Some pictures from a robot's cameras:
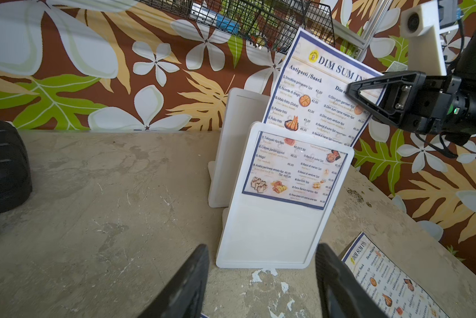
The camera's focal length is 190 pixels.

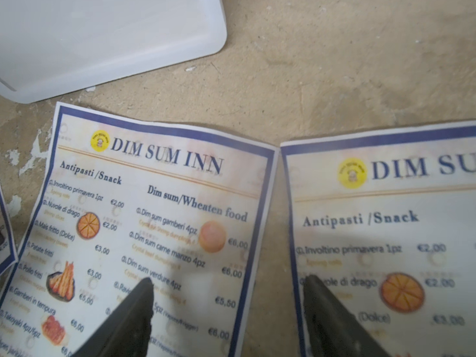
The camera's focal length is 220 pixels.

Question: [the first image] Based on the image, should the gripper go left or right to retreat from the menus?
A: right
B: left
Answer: B

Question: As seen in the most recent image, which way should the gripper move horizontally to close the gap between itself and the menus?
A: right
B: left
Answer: B

